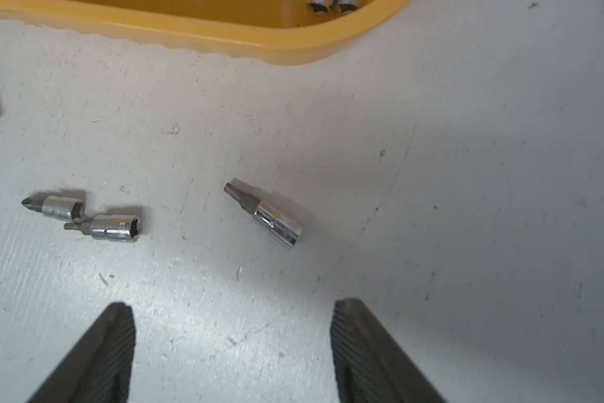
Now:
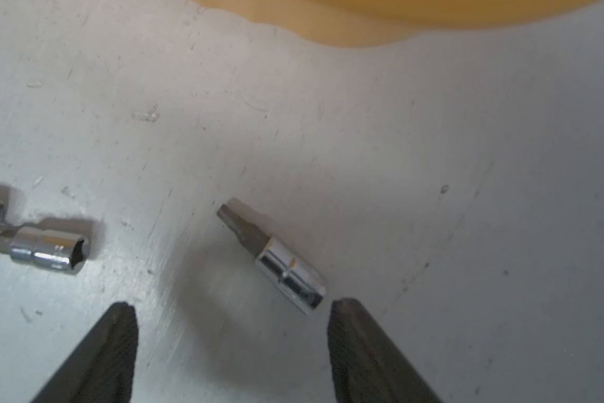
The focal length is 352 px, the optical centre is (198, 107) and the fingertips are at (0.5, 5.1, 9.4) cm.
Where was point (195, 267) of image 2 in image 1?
[214, 230]
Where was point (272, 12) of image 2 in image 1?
[242, 50]
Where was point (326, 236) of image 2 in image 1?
[303, 196]
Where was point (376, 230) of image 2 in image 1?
[337, 187]
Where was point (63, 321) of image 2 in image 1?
[128, 280]
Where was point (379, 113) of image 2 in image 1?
[329, 106]
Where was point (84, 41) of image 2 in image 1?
[126, 86]
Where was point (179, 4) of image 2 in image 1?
[185, 53]
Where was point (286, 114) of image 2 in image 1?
[265, 116]
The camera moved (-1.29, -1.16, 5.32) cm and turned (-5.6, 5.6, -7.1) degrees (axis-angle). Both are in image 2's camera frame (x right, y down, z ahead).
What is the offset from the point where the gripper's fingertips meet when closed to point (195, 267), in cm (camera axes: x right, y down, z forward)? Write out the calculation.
Match in image 1: (214, 230)
Lens distortion: small
Without the rotation = (214, 230) rotated by (5.6, -5.6, 7.1) degrees = (167, 192)
Disparity in y = 192 − 267 = -75 px
Pixels from centre = 192 − 107 = 85 px
Depth = (focal length × move down − pixels from centre × move ahead) ÷ disparity = (352 × (-1.16) − 85 × 5.32) ÷ (-75) = (-408.32 − 452.2) ÷ (-75) = -860.52 ÷ (-75) = 11.5 cm
Right of the camera ≈ -0.1 cm
Down from the camera ≈ 4.9 cm
Offset = (right, down, depth) − fingertips = (-0.1, 4.9, 11.5) − (0.5, 5.1, 9.4) = (-0.6, -0.2, 2.1) cm
Between the fingers? no
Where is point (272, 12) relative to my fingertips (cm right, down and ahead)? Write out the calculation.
Match in image 1: (242, 50)
Lens distortion: small
Without the rotation = (242, 50) rotated by (5.6, -5.6, 7.1) degrees = (217, 19)
Disparity in x = 217 − 272 = -55 px
Pixels from centre = 217 − 198 = 19 px
Depth = (focal length × move right − pixels from centre × move ahead) ÷ disparity = (352 × (-1.29) − 19 × 5.32) ÷ (-55) = (-454.08 − 101.08) ÷ (-55) = -555.16 ÷ (-55) = 10.1 cm
Right of the camera ≈ 2.1 cm
Down from the camera ≈ -2.5 cm
Offset = (right, down, depth) − fingertips = (2.1, -2.5, 10.1) − (0.5, 5.1, 9.4) = (1.6, -7.6, 0.7) cm
Between the fingers? no
